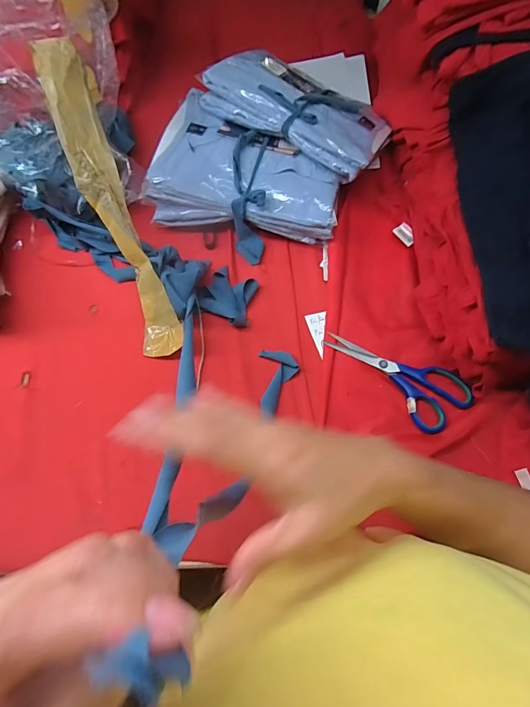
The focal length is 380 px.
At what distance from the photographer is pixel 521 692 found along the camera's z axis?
0.494 ft

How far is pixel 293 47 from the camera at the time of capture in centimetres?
73.1

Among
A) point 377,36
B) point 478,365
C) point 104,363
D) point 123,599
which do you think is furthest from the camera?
point 377,36

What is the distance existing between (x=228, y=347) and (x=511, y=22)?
0.518 metres

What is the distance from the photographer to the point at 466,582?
0.205 meters

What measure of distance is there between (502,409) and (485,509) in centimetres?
21.7

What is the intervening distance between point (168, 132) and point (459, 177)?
0.401m

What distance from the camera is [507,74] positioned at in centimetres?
48.4

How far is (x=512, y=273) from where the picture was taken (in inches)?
16.03

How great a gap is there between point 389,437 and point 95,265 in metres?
0.460

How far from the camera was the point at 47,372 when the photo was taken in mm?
480

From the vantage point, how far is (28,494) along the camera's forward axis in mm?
427

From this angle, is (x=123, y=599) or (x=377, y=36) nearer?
(x=123, y=599)

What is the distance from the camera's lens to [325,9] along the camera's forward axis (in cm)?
75.7

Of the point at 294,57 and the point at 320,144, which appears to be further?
the point at 294,57

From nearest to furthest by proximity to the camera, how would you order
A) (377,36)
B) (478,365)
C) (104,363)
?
1. (478,365)
2. (104,363)
3. (377,36)

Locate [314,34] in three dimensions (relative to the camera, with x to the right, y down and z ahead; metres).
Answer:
(0.097, -0.624, 0.738)

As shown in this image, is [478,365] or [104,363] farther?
[104,363]

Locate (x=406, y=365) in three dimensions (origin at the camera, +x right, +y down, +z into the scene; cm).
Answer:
(17.8, 1.5, 47.5)

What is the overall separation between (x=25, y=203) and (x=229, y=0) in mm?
638

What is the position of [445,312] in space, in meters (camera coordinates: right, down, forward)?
(0.217, -0.049, 0.454)

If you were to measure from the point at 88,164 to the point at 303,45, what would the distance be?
0.548m

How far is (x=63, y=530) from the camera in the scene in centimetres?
41.0
